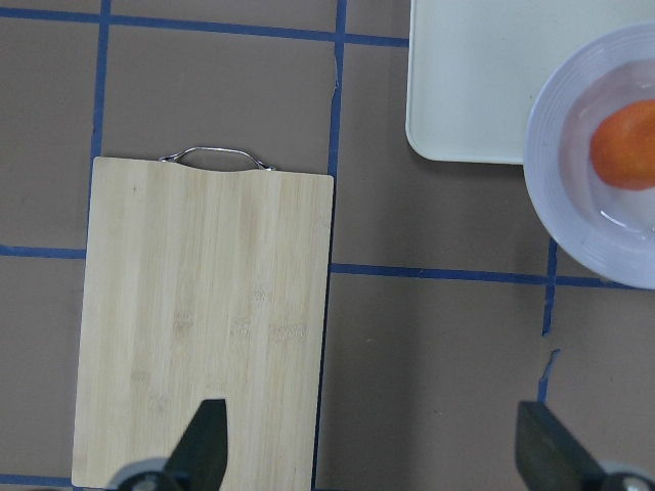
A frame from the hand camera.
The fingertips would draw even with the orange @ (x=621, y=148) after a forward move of 22 centimetres.
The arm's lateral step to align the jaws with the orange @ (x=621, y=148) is 22 centimetres to the right.
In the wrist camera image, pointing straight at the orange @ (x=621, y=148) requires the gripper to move up.
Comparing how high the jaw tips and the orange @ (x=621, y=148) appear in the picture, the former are lower.
